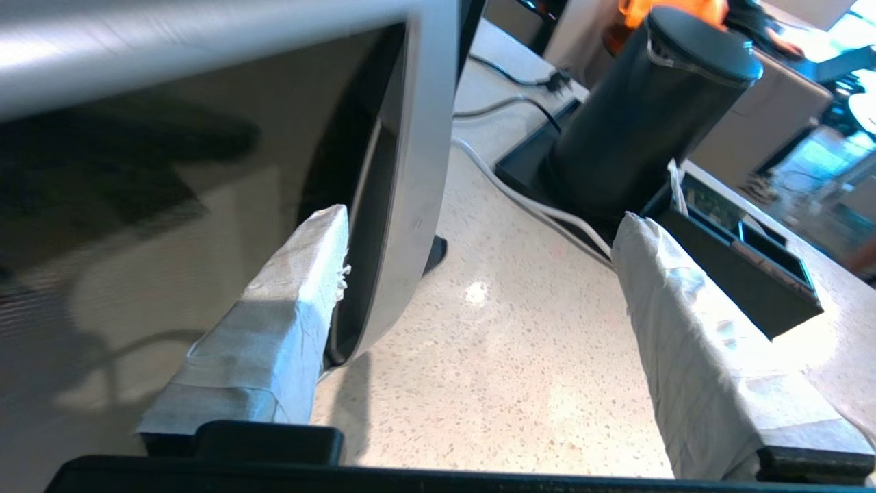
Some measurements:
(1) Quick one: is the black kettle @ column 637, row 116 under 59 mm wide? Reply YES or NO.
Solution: NO
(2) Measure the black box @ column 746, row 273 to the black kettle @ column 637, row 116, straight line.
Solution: About 183 mm
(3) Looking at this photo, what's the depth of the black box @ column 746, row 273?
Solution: About 415 mm
